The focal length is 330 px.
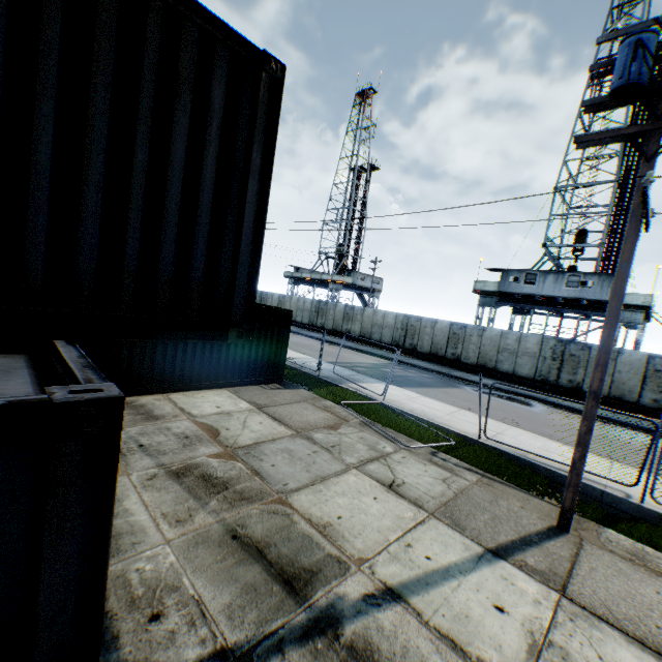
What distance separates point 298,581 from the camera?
428 cm

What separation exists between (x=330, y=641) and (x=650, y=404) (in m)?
21.8

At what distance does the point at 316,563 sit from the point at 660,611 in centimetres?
494

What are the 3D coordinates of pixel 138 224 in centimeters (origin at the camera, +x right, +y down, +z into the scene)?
(-167, -92, 287)

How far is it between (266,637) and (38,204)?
15.0 ft

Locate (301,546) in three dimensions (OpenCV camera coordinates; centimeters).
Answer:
(-43, 318, 488)

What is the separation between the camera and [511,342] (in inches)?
874

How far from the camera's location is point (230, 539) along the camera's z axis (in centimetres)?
481

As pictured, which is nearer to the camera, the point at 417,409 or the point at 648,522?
the point at 648,522

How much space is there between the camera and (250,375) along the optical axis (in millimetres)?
12430

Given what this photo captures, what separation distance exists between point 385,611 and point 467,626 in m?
1.00

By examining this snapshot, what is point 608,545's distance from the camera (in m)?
6.05

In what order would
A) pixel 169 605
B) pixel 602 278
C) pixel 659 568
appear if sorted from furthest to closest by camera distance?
pixel 602 278 > pixel 659 568 > pixel 169 605

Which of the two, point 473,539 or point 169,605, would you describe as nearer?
point 169,605

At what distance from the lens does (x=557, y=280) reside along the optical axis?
23.5 m

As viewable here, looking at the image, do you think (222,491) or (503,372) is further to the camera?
(503,372)

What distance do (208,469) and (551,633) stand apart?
5.78 meters

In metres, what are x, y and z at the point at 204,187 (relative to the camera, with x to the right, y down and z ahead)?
(-1.23, -1.39, 3.21)

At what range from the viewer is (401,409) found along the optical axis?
40.9ft

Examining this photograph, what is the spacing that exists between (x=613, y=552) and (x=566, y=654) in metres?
3.03

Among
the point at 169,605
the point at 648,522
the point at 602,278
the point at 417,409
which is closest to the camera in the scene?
the point at 169,605

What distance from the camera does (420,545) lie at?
5.29 meters

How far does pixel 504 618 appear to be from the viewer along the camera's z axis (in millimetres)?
4211
